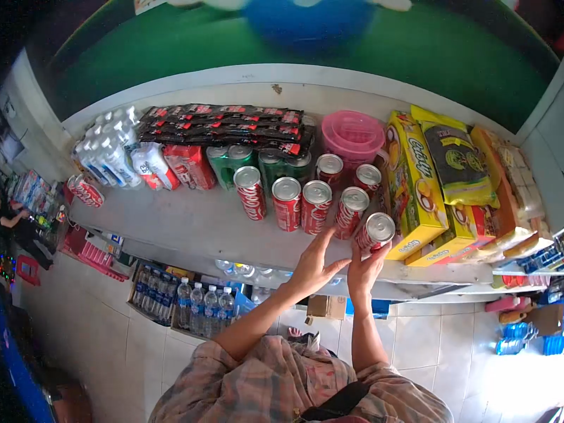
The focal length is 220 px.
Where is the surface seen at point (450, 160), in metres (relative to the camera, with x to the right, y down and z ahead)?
(0.320, -0.107, 0.317)

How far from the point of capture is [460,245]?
30.7 cm

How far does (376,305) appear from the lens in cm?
106.7

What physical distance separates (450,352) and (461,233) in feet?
5.23

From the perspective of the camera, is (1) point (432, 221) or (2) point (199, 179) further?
(2) point (199, 179)

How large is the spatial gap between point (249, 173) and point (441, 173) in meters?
0.37

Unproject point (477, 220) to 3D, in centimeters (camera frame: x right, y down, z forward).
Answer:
(36.5, 1.0, 28.4)

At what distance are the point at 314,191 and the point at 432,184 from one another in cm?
22.5

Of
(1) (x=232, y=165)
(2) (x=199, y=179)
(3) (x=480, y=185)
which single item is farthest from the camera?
(2) (x=199, y=179)

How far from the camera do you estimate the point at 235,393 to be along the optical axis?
0.19 metres

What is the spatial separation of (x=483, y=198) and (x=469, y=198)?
0.150 feet

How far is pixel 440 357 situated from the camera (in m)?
1.00

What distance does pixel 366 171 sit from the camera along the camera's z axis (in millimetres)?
416

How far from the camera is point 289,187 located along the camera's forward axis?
0.41 meters

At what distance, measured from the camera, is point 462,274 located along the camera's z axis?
1.390ft

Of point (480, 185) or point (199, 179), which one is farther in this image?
point (199, 179)

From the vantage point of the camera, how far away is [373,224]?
1.134ft

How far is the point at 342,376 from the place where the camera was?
238mm

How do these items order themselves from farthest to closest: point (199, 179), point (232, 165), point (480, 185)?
point (199, 179), point (232, 165), point (480, 185)

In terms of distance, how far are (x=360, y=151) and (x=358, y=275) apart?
0.26 meters

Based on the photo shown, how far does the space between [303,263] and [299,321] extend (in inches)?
39.62

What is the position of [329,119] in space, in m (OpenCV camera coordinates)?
(0.102, -0.208, 0.445)
